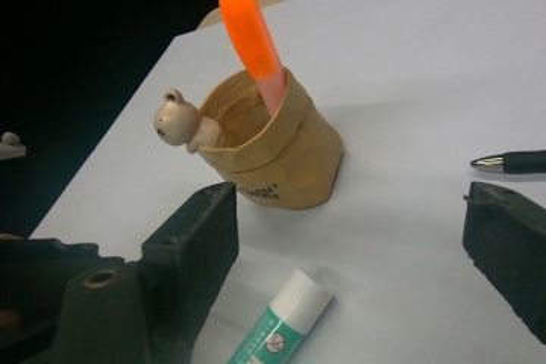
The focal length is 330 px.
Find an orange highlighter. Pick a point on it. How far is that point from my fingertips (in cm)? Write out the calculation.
Where the fingertips would meet: pixel (346, 200), depth: about 11.2 cm
Orange highlighter: pixel (241, 15), depth: about 14.8 cm
Forward = object depth - fingertip depth = 14.8 - 11.2 = 3.6 cm
Right of the fingertips: about -4.4 cm
Down from the fingertips: about -8.1 cm
Distance = sqrt(forward^2 + right^2 + down^2) = sqrt(3.6^2 + (-4.4)^2 + (-8.1)^2) = 9.9 cm
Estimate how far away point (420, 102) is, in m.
0.23
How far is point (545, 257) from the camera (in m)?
0.07
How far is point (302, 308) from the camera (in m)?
0.17
